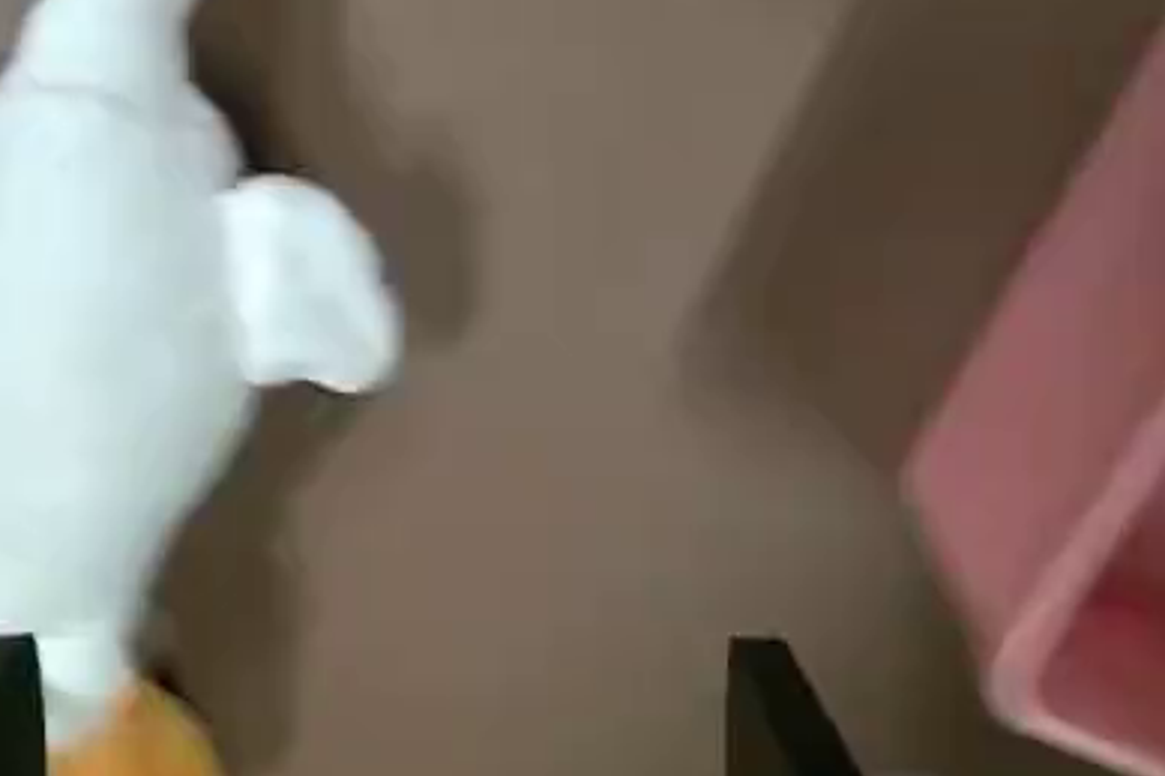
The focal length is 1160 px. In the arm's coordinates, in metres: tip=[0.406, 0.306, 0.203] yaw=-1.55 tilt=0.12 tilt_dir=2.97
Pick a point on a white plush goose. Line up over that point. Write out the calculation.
White plush goose: pixel (61, 325)
Spot straight below the gripper: (444, 269)
Offset right in the image ≈ -0.087 m
Offset up in the image ≈ 0.009 m (measured parallel to the ground, though from here the point appears below the landing spot)
Image right, in the arm's axes = (cos(yaw), sin(yaw)) = (cos(-1.55), sin(-1.55)) = (0.021, -1.000)
Image up, in the arm's axes = (-sin(yaw), cos(yaw)) = (1.000, 0.021)
Move = offset right * image right + offset up * image up = -0.087 * (0.021, -1.000) + 0.009 * (1.000, 0.021) = (0.007, 0.087) m
Target = tip + move = (0.406, 0.306) + (0.007, 0.087) = (0.413, 0.393) m
Length of the move = sqrt(0.007^2 + 0.087^2) = 0.087 m
Already lined up (within 0.02 m)? 0.087 >= 0.02, so no
